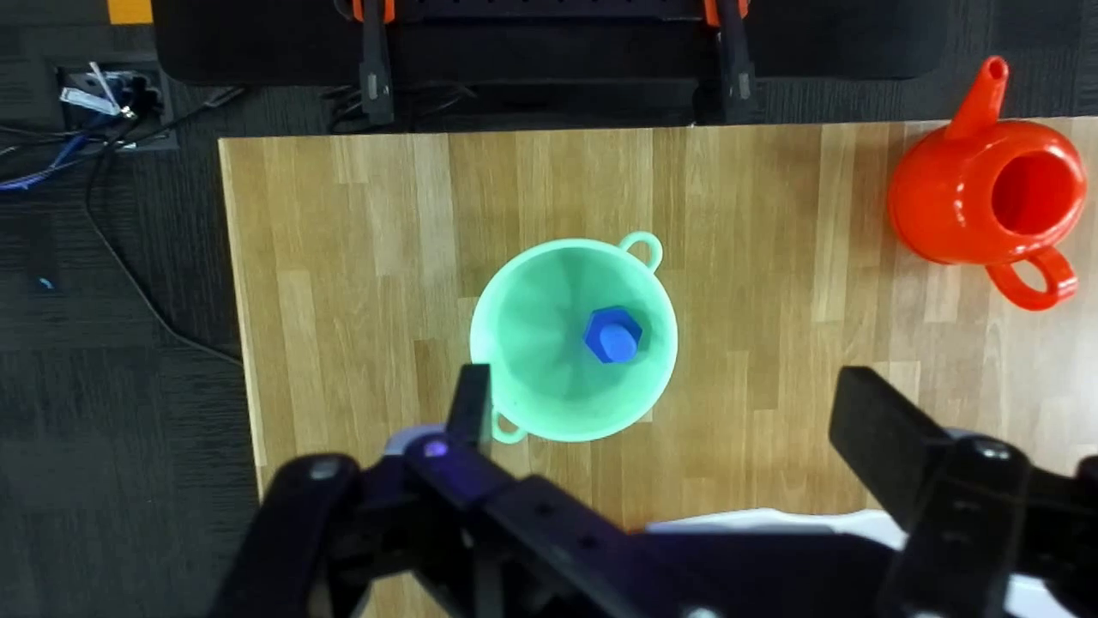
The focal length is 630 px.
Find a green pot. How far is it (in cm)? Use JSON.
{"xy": [541, 353], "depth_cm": 53.5}
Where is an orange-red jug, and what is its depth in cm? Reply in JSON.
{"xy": [986, 193], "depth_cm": 42.7}
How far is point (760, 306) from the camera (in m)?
0.526
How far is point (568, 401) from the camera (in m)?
0.540
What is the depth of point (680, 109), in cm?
51.5
